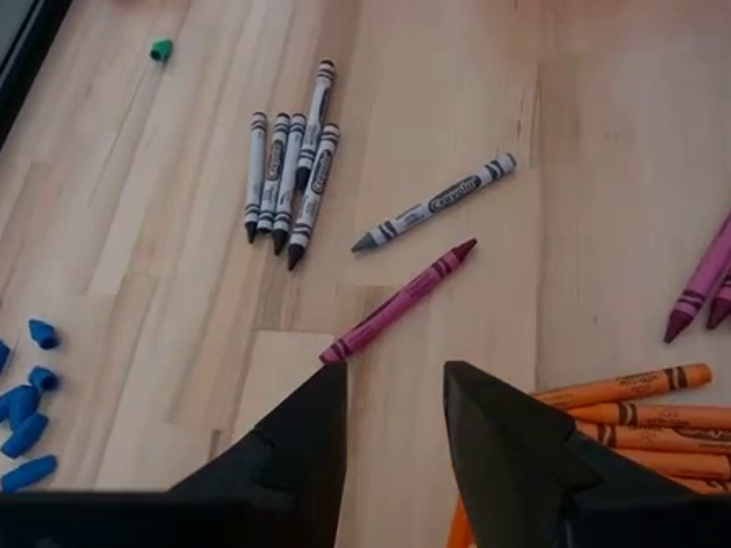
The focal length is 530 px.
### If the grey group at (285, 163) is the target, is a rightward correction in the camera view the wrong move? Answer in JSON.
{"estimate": "yes"}

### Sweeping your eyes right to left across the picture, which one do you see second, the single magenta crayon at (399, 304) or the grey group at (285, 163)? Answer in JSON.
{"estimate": "the grey group"}

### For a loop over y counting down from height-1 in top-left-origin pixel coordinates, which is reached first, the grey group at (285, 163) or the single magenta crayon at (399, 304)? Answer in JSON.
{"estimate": "the single magenta crayon"}

